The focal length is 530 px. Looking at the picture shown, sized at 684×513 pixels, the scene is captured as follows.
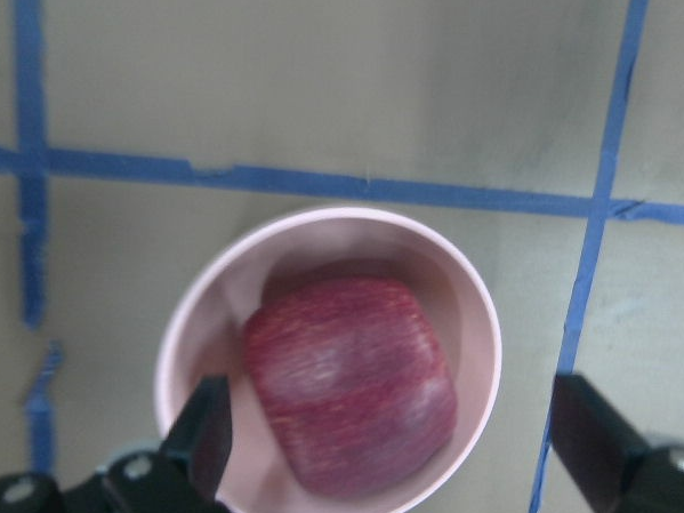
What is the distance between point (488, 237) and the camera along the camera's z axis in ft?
0.80

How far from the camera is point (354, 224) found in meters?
0.21

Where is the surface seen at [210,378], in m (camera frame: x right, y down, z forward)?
(-0.035, 0.032, 0.141)

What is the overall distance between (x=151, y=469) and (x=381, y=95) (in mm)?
167

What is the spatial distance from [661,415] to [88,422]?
294mm

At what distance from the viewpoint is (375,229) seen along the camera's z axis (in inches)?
8.07

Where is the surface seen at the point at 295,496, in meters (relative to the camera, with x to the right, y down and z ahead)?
(-0.018, 0.090, 0.201)

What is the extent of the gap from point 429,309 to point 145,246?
4.53 inches

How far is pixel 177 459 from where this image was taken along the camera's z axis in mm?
109

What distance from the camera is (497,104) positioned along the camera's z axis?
0.23 m

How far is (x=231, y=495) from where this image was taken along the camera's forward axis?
0.19 m

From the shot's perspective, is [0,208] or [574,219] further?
[574,219]

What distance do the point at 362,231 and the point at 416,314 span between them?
0.04m

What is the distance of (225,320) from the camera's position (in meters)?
0.21

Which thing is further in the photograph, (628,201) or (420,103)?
(628,201)

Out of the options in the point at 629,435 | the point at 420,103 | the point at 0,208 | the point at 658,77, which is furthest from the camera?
the point at 658,77

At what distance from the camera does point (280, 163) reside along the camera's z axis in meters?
0.21

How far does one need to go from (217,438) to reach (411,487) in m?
0.10

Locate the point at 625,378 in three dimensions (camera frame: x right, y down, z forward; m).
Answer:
(0.152, 0.066, 0.283)

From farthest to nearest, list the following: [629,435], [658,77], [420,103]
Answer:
[658,77], [420,103], [629,435]

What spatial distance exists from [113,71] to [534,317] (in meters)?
0.21

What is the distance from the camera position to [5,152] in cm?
19.1

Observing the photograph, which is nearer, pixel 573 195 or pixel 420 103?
pixel 420 103
